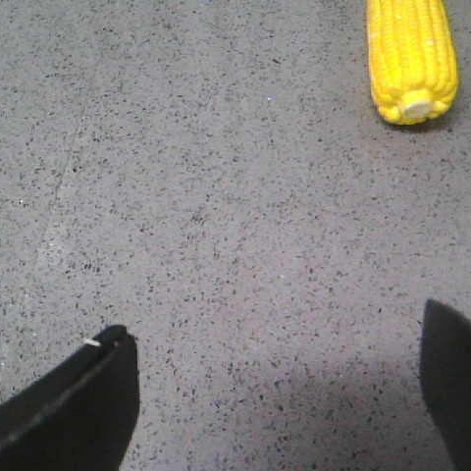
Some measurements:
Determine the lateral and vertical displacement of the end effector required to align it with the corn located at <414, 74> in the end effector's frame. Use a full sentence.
The sideways and vertical offset from the gripper's axis to the corn located at <414, 74> is 7.6 cm right and 5.4 cm up.
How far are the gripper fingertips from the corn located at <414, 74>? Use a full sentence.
The distance from the fingertips to the corn located at <414, 74> is 21.2 cm.
